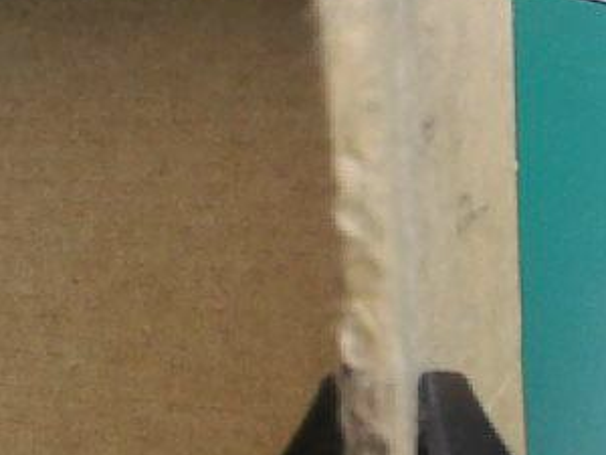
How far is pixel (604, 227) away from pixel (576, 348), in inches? 2.9 in
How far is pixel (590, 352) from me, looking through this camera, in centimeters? 50.5 cm
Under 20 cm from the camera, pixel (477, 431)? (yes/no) Yes
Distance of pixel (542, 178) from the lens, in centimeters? 57.3 cm
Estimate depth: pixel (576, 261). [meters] 0.535 m
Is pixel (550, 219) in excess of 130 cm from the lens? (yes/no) No
